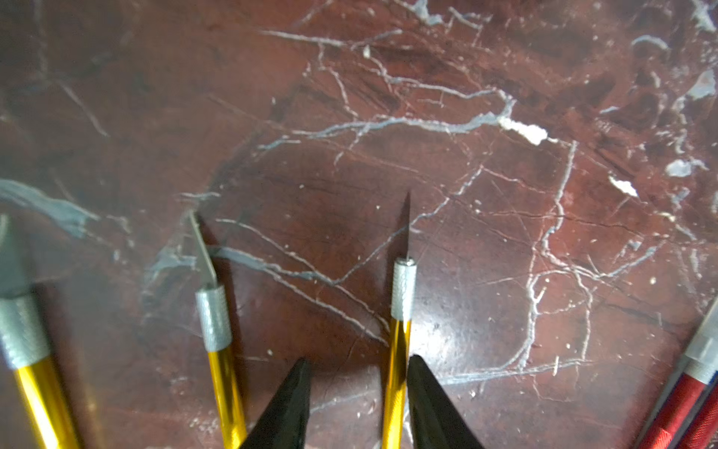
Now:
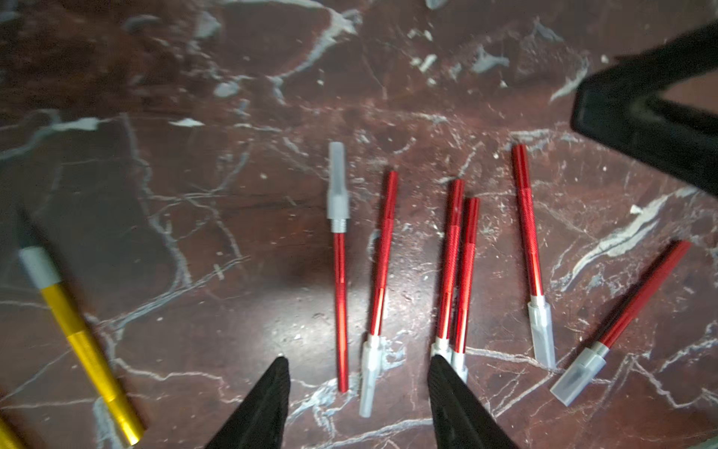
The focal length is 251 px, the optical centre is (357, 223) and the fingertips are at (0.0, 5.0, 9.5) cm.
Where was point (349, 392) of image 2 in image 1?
out of view
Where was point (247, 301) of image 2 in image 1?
[561, 408]
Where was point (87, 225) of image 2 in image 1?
[468, 255]
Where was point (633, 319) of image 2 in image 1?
out of view
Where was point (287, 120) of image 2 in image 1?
[706, 231]
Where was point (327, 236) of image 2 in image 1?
[666, 371]
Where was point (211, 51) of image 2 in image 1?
[691, 117]
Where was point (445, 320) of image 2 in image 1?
out of view
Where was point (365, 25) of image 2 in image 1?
out of view
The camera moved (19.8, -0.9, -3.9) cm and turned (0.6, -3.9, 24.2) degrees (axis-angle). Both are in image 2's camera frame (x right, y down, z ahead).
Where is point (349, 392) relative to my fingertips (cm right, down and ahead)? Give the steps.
In image 1: out of view, so can't triangulate
Depth by eye: about 16.4 cm
Right of the camera: about -0.5 cm
Down from the camera: about 10.3 cm
From the fingertips = (right, down, depth) - fingertips = (-0.5, 10.3, 16.4) - (0.0, 5.0, 9.5) = (-0.5, 5.3, 6.9) cm
Would the fingertips close on that exact spot? no
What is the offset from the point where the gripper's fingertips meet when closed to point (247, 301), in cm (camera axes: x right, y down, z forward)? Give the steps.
In image 1: (561, 408)
Lens distortion: small
Without the rotation = (561, 408) rotated by (-0.6, 3.9, -24.2) degrees = (657, 314)
Parallax in x = 657 - 247 = 410 px
Pixels from centre = 657 - 357 = 300 px
Depth = (focal length * move right - pixels from centre * move ahead) / parallax = (251 * 19.8 - 300 * (-3.9)) / 410 = (4969.8 - (-1170)) / 410 = 6139.8 / 410 = 15.0 cm
Right of the camera: about -6.6 cm
Down from the camera: about 4.3 cm
From the fingertips = (right, down, depth) - fingertips = (-6.6, 4.3, 15.0) - (0.0, 5.0, 9.5) = (-6.6, -0.7, 5.5) cm
Would the fingertips close on that exact spot? no
